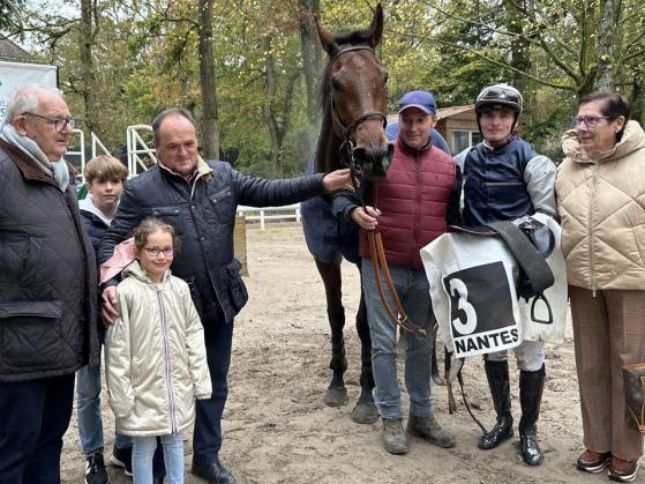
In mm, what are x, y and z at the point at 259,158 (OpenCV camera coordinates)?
(-4367, -5703, 39329)

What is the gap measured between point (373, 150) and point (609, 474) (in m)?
2.08

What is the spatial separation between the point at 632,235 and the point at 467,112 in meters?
17.7

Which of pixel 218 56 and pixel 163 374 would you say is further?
pixel 218 56

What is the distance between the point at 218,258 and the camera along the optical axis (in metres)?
2.68

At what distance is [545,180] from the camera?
3.00 m

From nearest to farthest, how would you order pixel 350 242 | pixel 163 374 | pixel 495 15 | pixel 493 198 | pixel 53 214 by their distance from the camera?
pixel 53 214 → pixel 163 374 → pixel 493 198 → pixel 350 242 → pixel 495 15

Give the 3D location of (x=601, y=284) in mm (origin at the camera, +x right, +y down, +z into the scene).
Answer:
(1368, 209, 2907)

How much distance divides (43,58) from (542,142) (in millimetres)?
17221

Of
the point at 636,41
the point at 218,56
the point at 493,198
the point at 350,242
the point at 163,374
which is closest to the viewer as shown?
the point at 163,374

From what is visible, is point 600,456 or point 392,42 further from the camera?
point 392,42

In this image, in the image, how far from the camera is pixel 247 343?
5.73 m

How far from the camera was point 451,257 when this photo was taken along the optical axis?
9.75 ft

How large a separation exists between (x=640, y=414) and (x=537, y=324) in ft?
1.96

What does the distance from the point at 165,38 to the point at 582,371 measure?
34.3 ft

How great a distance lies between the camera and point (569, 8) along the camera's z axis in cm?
1080

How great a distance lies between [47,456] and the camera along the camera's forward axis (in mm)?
2349

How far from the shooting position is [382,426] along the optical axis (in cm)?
373

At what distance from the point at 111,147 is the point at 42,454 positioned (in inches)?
922

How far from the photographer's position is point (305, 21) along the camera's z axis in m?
10.6

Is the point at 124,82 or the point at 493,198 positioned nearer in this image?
the point at 493,198

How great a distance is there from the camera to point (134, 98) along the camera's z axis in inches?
1372

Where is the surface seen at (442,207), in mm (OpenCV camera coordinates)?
(656, -190, 3198)
